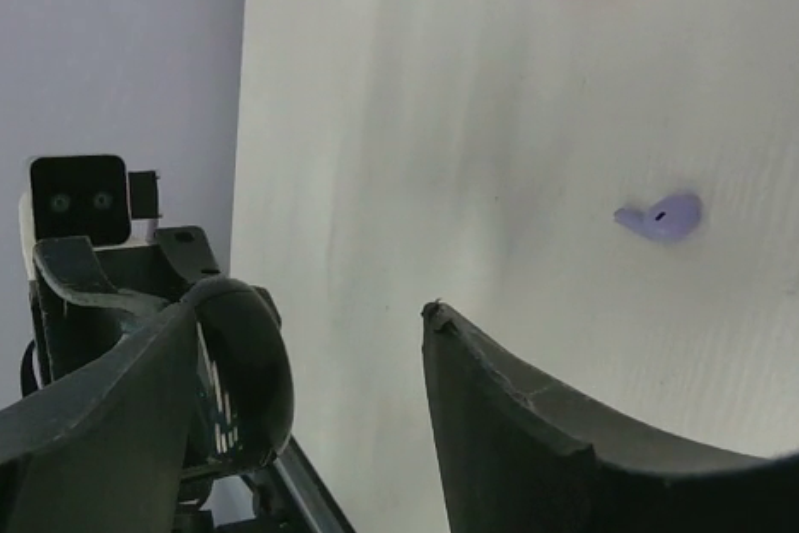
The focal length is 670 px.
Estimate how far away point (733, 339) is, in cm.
21.1
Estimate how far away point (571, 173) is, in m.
0.27
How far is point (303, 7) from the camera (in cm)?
53.5
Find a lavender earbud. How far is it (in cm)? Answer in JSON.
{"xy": [671, 219], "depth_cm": 22.0}
